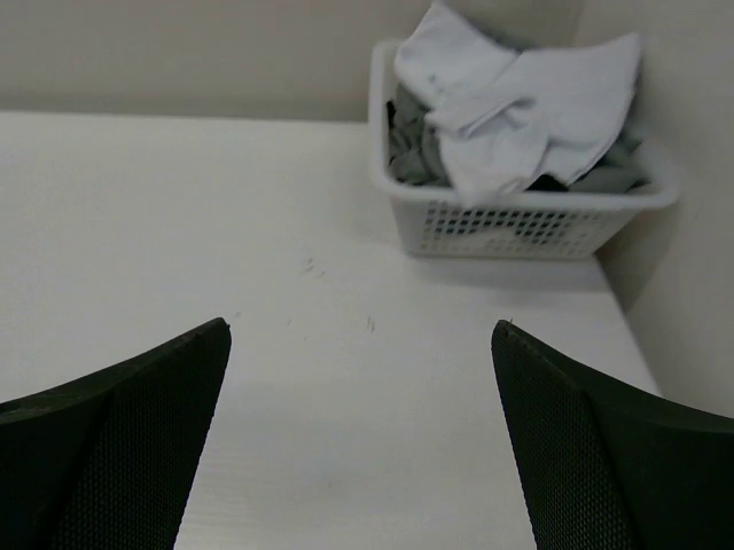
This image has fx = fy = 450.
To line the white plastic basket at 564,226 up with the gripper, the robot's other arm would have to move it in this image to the left.
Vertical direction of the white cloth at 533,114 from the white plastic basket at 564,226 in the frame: up
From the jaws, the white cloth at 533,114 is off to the right as seen in the photo.
